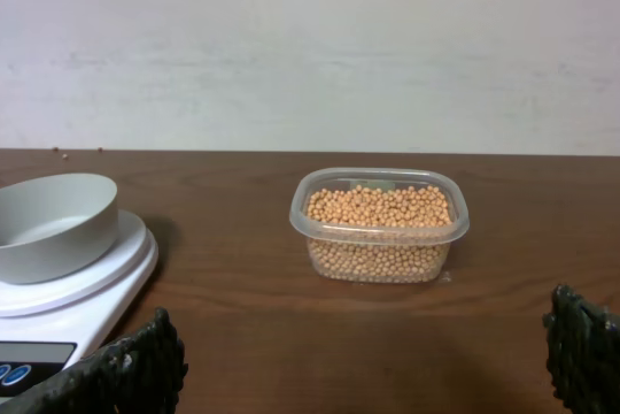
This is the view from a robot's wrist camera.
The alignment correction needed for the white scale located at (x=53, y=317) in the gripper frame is 23.2 cm left and 12.7 cm down.
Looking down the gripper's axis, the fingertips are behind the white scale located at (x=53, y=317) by 15.0 cm.
